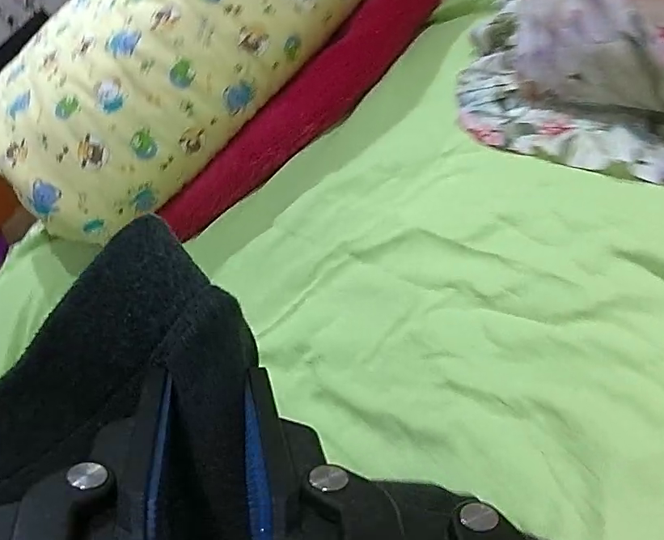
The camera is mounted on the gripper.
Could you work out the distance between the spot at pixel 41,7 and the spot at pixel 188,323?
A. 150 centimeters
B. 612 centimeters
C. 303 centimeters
C. 303 centimeters
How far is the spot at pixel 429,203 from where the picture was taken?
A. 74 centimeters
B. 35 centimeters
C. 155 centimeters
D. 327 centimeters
B. 35 centimeters
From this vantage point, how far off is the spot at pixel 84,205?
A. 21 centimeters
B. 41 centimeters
B. 41 centimeters
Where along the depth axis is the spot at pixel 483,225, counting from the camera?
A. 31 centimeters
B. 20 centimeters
A. 31 centimeters
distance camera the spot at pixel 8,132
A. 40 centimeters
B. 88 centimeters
A. 40 centimeters
